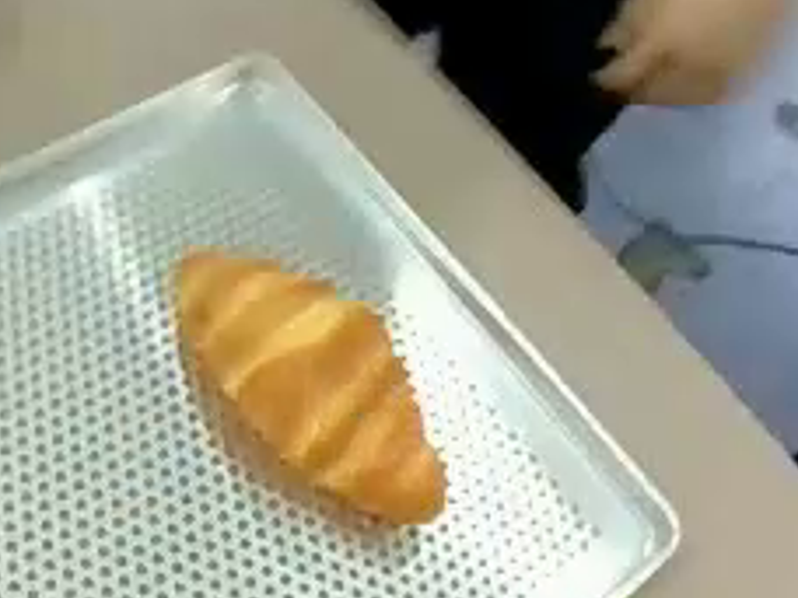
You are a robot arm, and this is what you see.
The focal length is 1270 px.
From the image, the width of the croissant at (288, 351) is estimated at 2.6 inches.
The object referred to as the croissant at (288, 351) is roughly 5.5 inches long.
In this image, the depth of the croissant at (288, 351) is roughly 19.1 inches.
